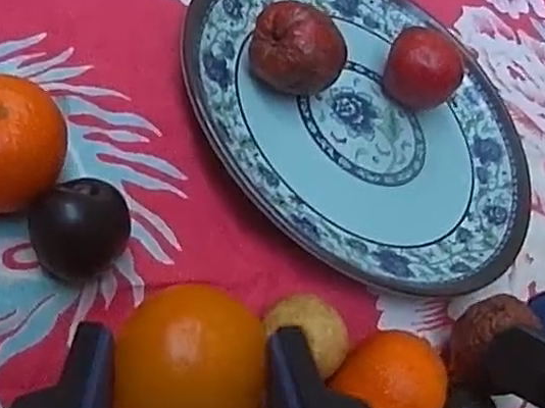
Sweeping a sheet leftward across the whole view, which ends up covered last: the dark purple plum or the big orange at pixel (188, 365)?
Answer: The dark purple plum
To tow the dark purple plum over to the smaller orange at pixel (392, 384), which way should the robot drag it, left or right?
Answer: Right
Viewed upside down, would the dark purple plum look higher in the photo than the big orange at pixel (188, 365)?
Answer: No
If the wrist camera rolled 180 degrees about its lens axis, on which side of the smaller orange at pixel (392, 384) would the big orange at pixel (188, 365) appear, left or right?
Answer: Right
